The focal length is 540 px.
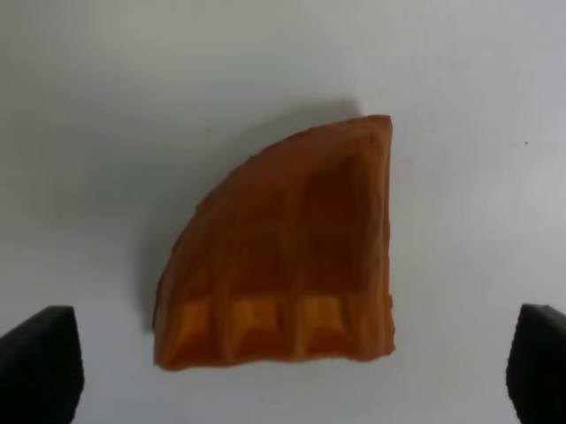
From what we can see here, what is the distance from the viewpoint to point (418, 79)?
0.180m

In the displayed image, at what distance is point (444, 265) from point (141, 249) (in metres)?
0.110

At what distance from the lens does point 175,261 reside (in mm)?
173

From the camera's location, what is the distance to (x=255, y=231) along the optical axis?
162mm

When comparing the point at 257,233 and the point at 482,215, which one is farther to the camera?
the point at 482,215

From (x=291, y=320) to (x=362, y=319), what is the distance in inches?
0.88

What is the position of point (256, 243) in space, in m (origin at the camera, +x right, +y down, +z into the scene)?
(-0.009, 0.009, 0.163)

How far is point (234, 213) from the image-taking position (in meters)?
0.163

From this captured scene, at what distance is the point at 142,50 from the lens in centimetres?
18.1

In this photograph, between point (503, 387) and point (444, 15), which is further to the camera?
point (503, 387)

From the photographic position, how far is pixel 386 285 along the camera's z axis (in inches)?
7.23

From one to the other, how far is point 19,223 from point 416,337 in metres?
0.151

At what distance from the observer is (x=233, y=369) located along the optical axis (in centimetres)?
20.7

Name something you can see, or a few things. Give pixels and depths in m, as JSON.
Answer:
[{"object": "waffle", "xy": [283, 256], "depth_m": 0.164}]

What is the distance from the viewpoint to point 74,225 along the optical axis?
0.196m

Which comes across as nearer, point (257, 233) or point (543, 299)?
point (257, 233)

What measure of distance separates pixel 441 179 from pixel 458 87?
0.102 feet

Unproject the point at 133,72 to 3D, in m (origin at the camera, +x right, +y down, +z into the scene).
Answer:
(-0.051, -0.047, 0.183)
